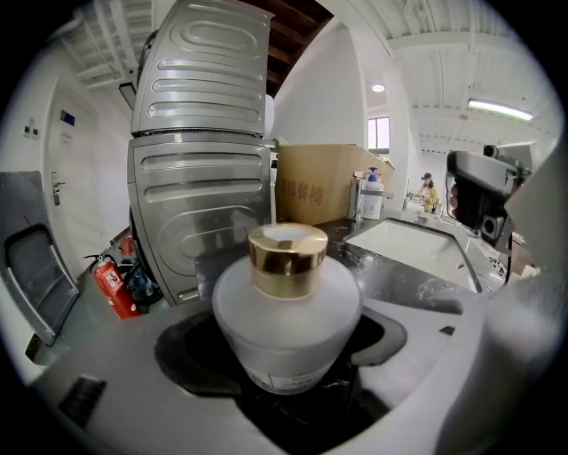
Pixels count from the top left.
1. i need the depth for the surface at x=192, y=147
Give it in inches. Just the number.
13.3
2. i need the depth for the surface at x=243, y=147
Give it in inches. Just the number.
17.3
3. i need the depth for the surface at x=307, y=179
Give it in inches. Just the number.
24.7
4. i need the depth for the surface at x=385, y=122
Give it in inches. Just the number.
145.9
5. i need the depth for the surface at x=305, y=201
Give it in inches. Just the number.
26.3
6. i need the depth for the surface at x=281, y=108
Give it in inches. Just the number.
55.3
